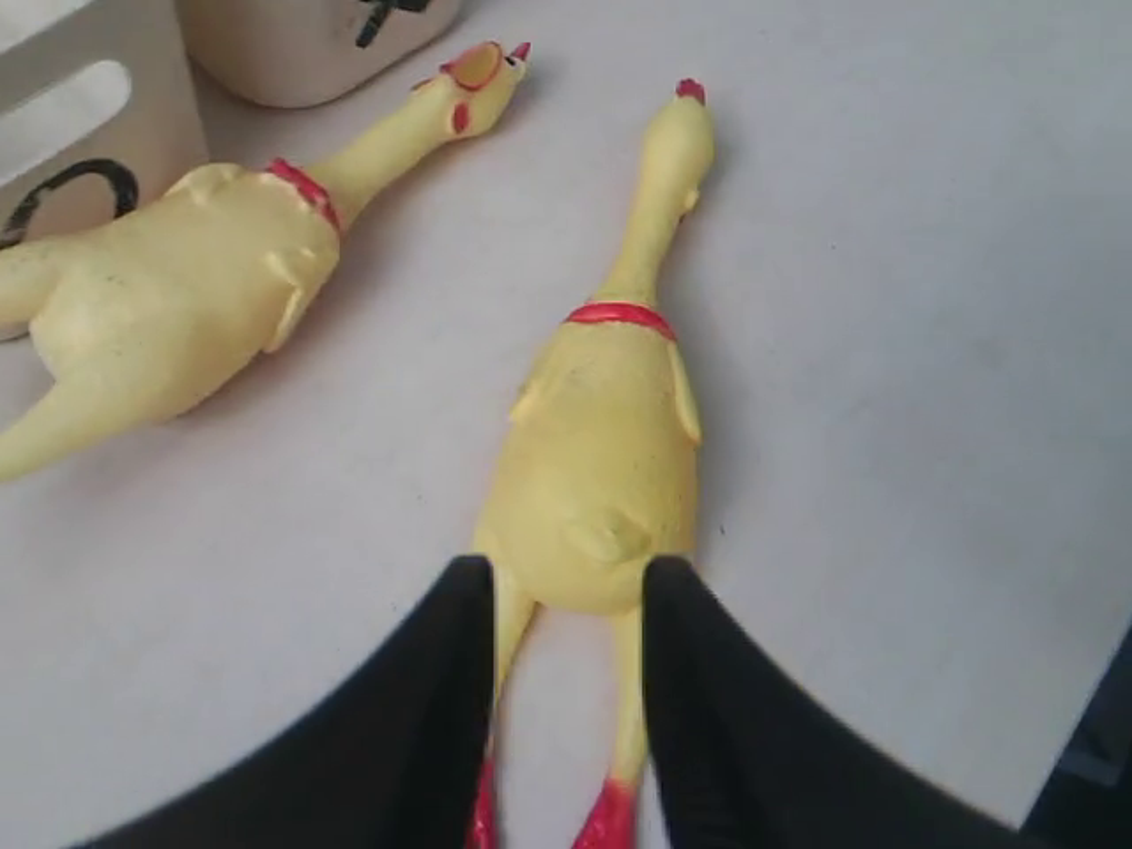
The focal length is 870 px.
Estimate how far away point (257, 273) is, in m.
0.355
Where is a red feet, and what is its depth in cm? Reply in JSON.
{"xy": [614, 805], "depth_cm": 32.5}
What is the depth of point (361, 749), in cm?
7.2
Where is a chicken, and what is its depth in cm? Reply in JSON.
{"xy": [151, 305], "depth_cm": 32.6}
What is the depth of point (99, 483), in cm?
36.8
